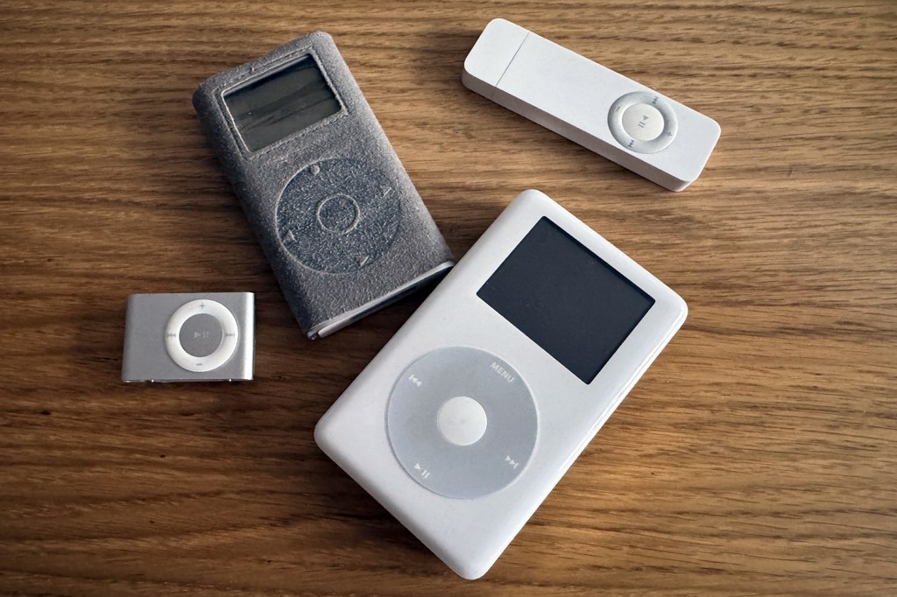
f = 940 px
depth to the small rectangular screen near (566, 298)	11.1in
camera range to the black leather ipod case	11.5in
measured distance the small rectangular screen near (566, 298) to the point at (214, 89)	5.0in
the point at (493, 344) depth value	11.0in
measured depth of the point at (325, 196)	11.4in
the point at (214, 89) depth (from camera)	11.5in
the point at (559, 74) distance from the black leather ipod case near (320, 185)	3.4in
